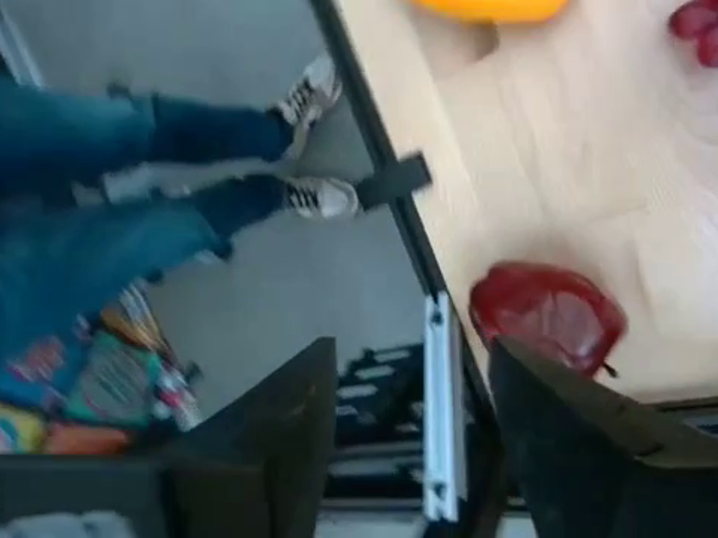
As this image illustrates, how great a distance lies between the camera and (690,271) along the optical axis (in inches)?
11.00

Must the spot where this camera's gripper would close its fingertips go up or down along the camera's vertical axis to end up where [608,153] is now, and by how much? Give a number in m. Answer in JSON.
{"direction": "up", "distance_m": 0.087}

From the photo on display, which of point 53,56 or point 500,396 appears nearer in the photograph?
point 500,396

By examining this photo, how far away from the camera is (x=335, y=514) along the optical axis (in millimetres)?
470

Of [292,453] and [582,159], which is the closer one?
[292,453]

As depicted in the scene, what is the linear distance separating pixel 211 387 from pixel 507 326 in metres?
1.729

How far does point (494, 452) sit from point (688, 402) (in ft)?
0.425

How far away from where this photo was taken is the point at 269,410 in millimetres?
70

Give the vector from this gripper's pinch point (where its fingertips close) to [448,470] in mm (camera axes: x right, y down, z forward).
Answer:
(45, 109, 198)

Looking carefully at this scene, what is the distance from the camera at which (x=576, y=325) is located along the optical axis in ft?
0.862

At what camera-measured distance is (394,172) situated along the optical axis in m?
0.344

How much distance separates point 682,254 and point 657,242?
0.015 meters

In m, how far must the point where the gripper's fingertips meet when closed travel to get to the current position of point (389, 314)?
1.217

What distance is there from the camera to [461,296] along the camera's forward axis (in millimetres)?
357

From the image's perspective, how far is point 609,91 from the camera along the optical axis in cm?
27.3

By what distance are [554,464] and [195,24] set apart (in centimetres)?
160.8

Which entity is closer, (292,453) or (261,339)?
(292,453)

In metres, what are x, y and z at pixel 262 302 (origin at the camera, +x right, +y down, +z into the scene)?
(-0.308, 0.108, 1.554)

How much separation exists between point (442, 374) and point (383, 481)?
0.486 feet

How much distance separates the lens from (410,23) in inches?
12.39

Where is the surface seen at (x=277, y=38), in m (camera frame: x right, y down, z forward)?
(-0.216, -0.612, 1.283)

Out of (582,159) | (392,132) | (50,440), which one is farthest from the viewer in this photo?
(50,440)

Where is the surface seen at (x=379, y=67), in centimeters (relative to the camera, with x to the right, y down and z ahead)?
(1.4, -13.9, 33.4)

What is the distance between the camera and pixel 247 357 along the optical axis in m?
1.675

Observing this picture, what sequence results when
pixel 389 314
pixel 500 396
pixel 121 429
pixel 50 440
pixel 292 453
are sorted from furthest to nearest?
pixel 121 429 > pixel 50 440 > pixel 389 314 > pixel 500 396 > pixel 292 453

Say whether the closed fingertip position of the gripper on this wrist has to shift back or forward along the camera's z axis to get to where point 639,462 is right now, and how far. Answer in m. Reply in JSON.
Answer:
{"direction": "back", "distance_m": 0.053}

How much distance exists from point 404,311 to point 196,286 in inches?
31.11
